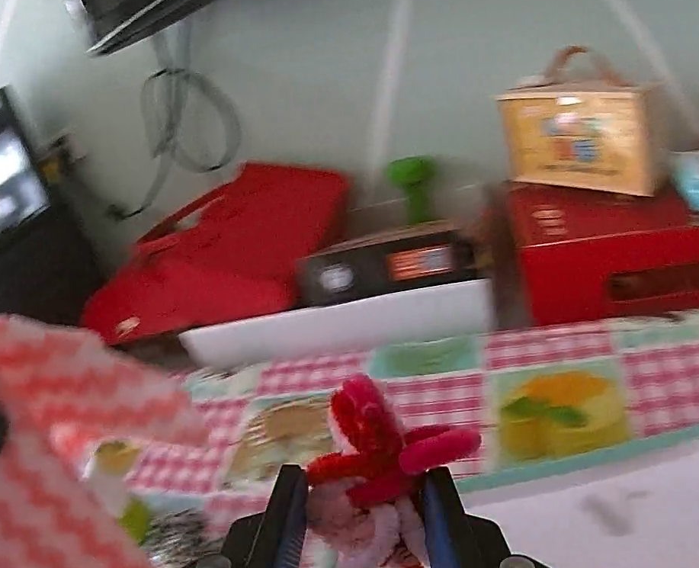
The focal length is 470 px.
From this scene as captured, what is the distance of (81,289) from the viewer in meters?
0.839

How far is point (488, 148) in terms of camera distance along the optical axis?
69.9cm

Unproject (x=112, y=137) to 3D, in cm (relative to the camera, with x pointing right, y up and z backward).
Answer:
(-48.0, 31.5, -84.3)

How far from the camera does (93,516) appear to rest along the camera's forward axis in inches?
5.58

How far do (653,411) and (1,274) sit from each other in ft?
3.157

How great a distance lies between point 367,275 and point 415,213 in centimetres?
26.7

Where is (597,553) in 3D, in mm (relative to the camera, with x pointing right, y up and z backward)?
(154, -159, -222)

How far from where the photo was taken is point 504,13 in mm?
585

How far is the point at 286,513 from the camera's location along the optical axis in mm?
91

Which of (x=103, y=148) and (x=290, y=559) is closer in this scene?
(x=290, y=559)

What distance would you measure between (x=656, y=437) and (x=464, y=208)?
21.53 inches

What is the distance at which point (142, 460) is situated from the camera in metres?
0.460

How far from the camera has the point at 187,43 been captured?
717mm

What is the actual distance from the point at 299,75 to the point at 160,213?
1.325 feet

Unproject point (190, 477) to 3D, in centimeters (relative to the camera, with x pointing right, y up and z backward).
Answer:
(-16.0, -18.7, -41.5)

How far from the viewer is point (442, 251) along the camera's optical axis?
0.497 meters

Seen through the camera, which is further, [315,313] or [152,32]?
[152,32]

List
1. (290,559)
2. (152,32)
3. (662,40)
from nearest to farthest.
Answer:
(290,559)
(662,40)
(152,32)

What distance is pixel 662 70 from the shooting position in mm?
546

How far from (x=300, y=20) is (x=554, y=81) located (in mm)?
393

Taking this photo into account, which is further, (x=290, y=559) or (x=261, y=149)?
(x=261, y=149)

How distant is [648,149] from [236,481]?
579mm

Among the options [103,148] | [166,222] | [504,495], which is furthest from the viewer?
[103,148]
